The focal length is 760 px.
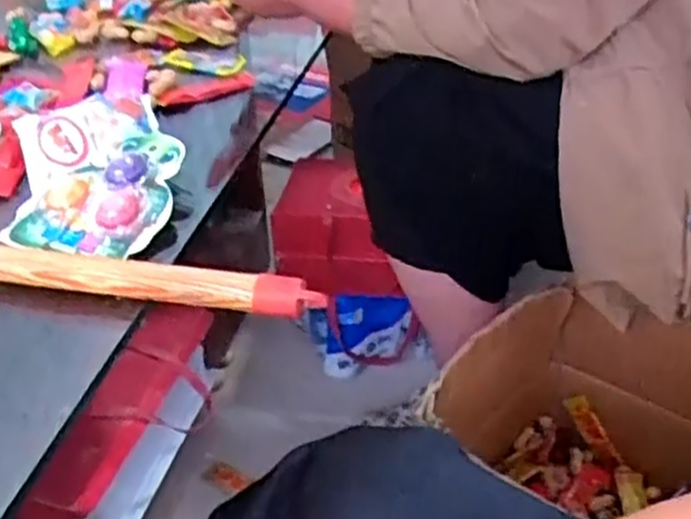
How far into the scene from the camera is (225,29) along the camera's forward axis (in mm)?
957

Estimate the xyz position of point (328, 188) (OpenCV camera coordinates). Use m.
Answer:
(-0.023, -0.097, 1.035)

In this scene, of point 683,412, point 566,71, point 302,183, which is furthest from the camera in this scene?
point 302,183

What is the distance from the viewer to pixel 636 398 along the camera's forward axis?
853 millimetres

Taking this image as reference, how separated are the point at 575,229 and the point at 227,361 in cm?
58.5

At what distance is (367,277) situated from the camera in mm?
1013

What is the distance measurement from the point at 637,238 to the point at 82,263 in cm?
50.2

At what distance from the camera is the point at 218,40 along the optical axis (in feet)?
3.08

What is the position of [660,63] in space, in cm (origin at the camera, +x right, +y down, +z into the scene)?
(28.9, -18.0, 69.8)

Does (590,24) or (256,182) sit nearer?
(590,24)

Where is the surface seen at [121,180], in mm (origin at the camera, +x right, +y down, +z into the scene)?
(-175, -62, 595)

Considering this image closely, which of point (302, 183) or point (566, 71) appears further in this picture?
point (302, 183)

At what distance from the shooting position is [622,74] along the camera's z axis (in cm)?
69.6

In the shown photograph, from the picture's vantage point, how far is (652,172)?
705mm

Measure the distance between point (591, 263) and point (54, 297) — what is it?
1.596ft

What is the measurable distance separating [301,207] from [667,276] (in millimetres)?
464

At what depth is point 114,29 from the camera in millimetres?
946

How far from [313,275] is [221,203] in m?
0.31

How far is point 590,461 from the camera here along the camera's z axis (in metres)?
0.92

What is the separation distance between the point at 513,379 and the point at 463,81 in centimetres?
36.0

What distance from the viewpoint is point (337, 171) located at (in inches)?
42.45

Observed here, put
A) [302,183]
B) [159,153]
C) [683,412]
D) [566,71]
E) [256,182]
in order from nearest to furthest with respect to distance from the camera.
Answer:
[159,153] → [566,71] → [683,412] → [302,183] → [256,182]
